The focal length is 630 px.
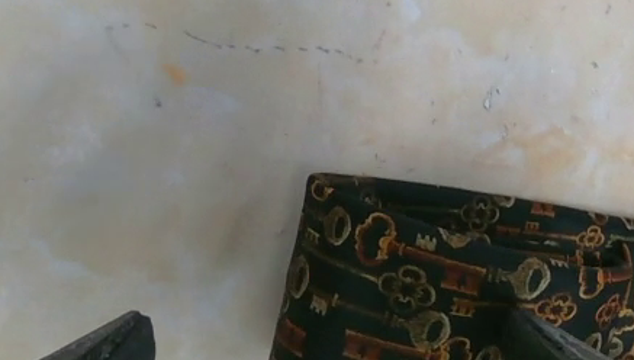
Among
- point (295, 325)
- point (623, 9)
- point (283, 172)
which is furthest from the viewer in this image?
point (623, 9)

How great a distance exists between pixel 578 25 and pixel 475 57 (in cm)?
3.8

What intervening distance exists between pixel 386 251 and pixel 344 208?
0.58 inches

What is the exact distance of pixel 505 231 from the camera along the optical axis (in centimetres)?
19.1

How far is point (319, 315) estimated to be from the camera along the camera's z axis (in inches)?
5.99

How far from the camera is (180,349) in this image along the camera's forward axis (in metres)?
0.176

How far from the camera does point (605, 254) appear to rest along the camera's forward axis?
0.198 meters

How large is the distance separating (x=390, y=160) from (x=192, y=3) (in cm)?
7.0

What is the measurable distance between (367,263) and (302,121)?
0.049 m

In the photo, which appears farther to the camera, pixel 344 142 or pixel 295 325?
pixel 344 142

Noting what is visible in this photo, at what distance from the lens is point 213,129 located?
0.172 meters

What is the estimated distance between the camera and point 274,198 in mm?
178

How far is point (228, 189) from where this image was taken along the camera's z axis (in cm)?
17.5

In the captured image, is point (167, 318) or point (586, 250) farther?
point (586, 250)

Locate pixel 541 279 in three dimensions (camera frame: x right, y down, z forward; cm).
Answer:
(6.0, 2.7, 16.4)

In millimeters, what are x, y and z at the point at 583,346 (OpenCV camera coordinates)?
(48, 30, 109)

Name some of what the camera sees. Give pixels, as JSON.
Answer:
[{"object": "tie", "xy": [424, 314]}]

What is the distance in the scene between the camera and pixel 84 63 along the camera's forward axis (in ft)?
0.531
